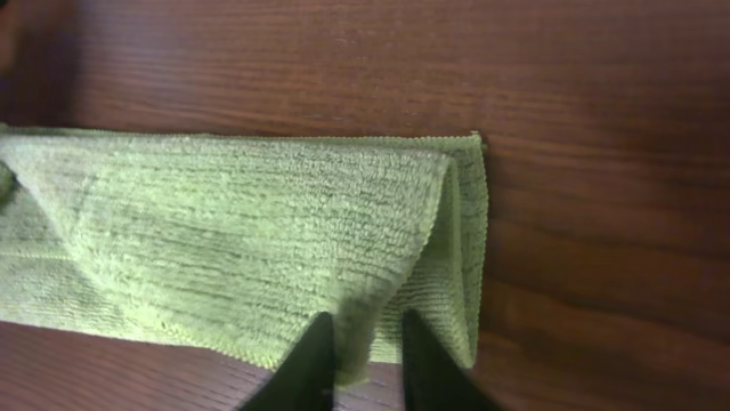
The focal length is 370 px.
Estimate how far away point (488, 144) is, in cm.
16.4
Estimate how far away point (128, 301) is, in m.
0.168
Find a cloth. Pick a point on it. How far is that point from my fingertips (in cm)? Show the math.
Where the fingertips would meet: at (360, 340), depth ≈ 9.5 cm
Cloth: at (262, 239), depth ≈ 15.8 cm
Ahead = object depth − fingertip depth = 15.8 − 9.5 = 6.3 cm
Right of the fingertips ≈ -4.2 cm
Down from the fingertips ≈ -2.0 cm
Total distance = √(ahead² + right² + down²) = √(6.3² + (-4.2)² + (-2.0)²) = 7.8 cm
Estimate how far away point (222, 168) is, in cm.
16.8
